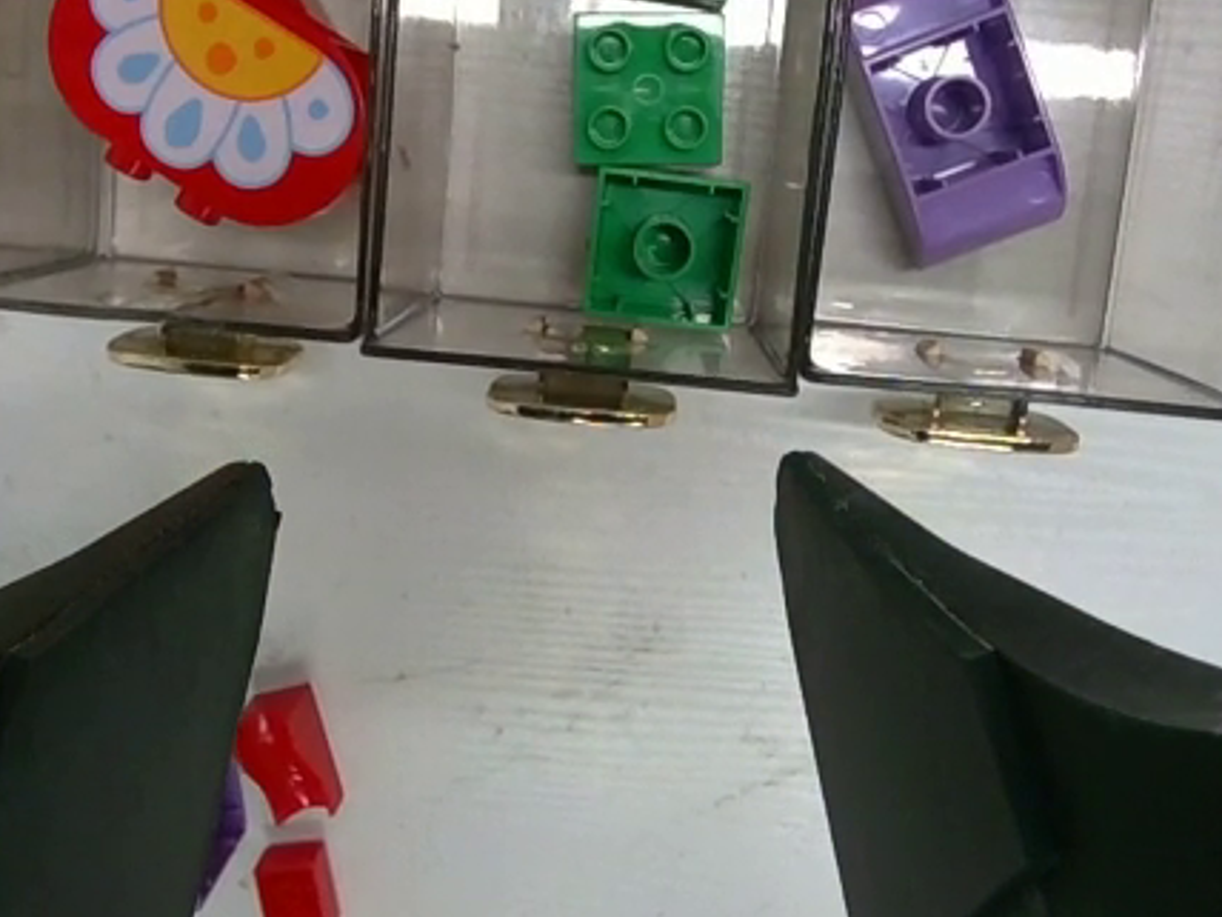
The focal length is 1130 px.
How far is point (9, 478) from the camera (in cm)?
28.2
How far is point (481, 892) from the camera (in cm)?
28.9
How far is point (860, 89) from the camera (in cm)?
23.5
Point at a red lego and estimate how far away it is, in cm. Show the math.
Pixel: (292, 878)
Edge pixels: (260, 905), (335, 889)
Size in the image = √((335 - 260)² + (905 - 889)²) = 77 px
True size ≈ 1.9 cm
Distance from the camera = focal length · true size / size in the image = 1130 · 1.9 / 77 = 27.9 cm
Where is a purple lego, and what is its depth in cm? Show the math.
Pixel: (960, 129)
Edge pixels: (870, 131), (1032, 75)
Size in the image = √((1032 - 870)² + (131 - 75)²) = 171 px
True size ≈ 3.4 cm
Distance from the camera = focal length · true size / size in the image = 1130 · 3.4 / 171 = 22.5 cm
